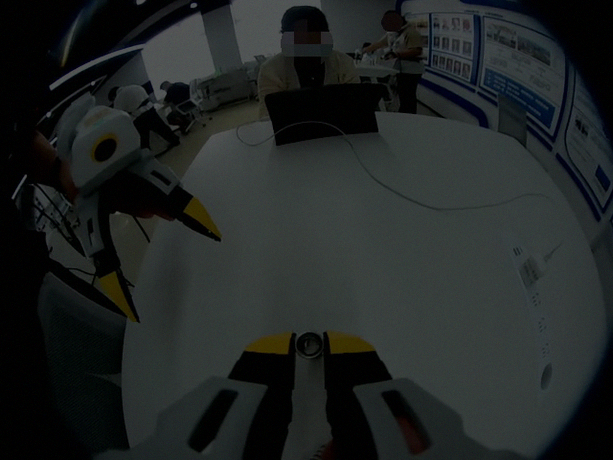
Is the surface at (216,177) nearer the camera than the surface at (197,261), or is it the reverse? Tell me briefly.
Should be the surface at (197,261).
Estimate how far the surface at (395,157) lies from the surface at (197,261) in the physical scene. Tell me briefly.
It's about 35.9 cm.
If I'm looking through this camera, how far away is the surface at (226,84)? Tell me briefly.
298.2 cm.
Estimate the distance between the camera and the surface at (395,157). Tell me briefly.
The depth is 32.2 cm.
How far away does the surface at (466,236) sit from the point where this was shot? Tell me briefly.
I'd estimate 21.2 cm.
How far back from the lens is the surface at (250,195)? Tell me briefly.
Approximately 29.6 cm.
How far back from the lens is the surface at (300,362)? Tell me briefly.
Approximately 15.7 cm.
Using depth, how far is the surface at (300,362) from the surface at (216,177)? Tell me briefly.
33.8 cm or so.
